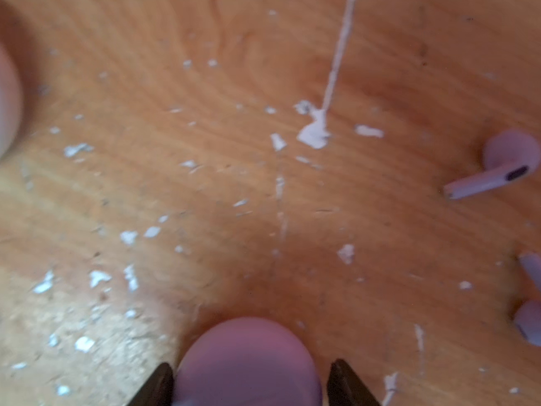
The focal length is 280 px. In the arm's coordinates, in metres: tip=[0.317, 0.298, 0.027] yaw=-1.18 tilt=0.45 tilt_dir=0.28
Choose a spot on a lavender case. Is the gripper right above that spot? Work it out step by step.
Lavender case: at (249, 397)
Where the gripper would land: (249, 375)
Error right in the picture ≈ -0.001 m
Error up in the picture ≈ -0.001 m
Picture right, in the arm's axes = (cos(yaw), sin(yaw)) = (cos(-1.18), sin(-1.18)) = (0.381, -0.925)
Picture up, in the arm's axes = (-sin(yaw), cos(yaw)) = (0.925, 0.381)
Move = error right · picture right + error up · picture up = -0.001 · (0.381, -0.925) + (-0.001) · (0.925, 0.381) = (-0.001, 0.001) m
New position = tip + move = (0.317, 0.298) + (-0.001, 0.001) = (0.316, 0.299) m
Length of the move = √((-0.001)² + 0.001²) = 0.001 m
Lined up (within 0.02 m)? 0.001 < 0.02, so yes
